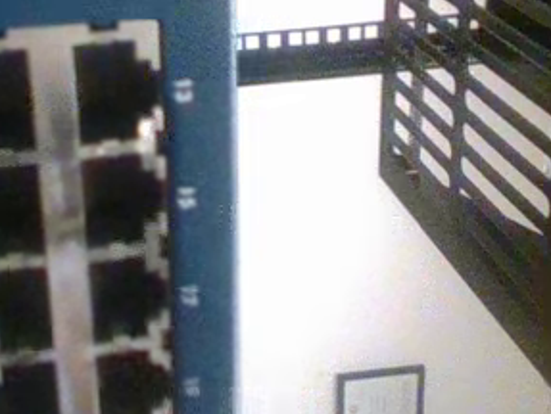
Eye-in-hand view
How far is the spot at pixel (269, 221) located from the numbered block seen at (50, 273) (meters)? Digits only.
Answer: 3.7
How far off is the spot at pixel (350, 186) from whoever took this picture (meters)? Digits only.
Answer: 3.9
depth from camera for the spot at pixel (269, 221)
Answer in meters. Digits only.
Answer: 3.9
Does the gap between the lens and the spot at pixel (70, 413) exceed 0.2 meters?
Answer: no
